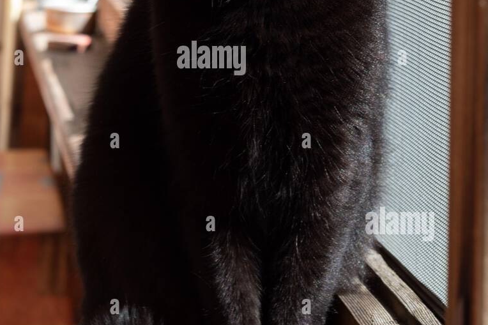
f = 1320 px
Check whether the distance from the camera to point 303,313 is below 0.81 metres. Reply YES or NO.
NO
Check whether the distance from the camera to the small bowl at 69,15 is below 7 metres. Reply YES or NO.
YES
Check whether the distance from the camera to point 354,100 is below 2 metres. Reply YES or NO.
YES
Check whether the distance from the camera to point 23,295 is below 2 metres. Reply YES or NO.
NO
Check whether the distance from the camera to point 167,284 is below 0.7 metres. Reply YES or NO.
NO
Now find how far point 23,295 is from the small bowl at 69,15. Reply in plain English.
It's about 0.62 metres.
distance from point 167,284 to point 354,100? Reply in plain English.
Straight line: 0.29 metres.
